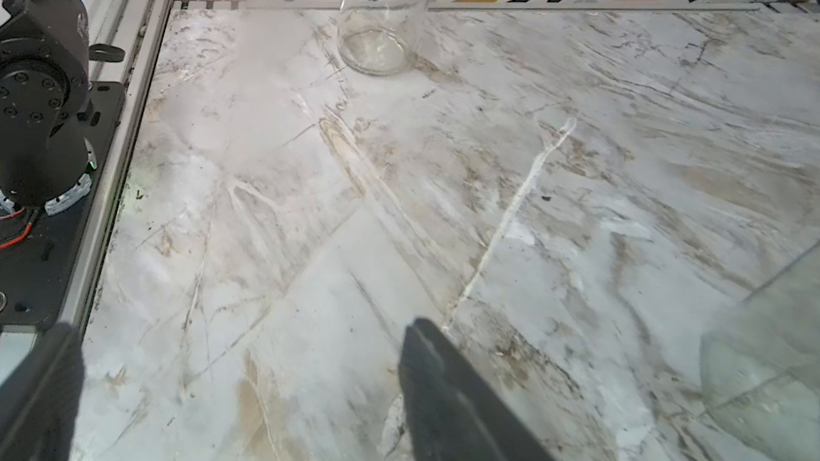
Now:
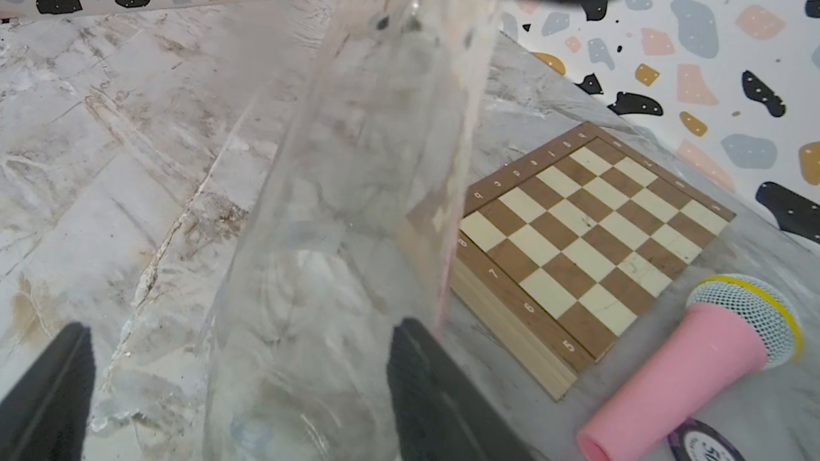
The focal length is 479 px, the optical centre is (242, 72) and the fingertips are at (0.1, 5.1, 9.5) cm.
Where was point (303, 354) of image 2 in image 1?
out of view
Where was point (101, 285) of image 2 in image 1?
[339, 403]
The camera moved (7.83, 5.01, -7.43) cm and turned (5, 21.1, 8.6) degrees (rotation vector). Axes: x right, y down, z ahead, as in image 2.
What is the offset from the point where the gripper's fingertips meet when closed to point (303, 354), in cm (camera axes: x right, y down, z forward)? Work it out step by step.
Match in image 1: out of view, so can't triangulate
Estimated depth ≈ 11.8 cm
Right of the camera ≈ 1.5 cm
Down from the camera ≈ 6.5 cm
Offset = (right, down, depth) - fingertips = (1.5, 6.5, 11.8) - (0.1, 5.1, 9.5) = (1.4, 1.4, 2.3) cm
Would the fingertips close on that exact spot? no
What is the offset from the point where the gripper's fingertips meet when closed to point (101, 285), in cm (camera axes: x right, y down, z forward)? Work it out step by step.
Match in image 1: (339, 403)
Lens distortion: small
Without the rotation = (339, 403) rotated by (-5, -21.1, -8.6) degrees = (216, 453)
Disparity in y = 453 - 285 = 168 px
Pixels from centre = 453 - 72 = 381 px
Depth = (focal length * move down - pixels from centre * move ahead) / disparity = (479 * 5.01 - 381 * (-7.43)) / 168 = (2399.79 - (-2830.83)) / 168 = 5230.62 / 168 = 31.1 cm
Right of the camera ≈ -9.2 cm
Down from the camera ≈ 12.9 cm
Offset = (right, down, depth) - fingertips = (-9.2, 12.9, 31.1) - (0.1, 5.1, 9.5) = (-9.3, 7.8, 21.6) cm
Would the fingertips close on that exact spot? no
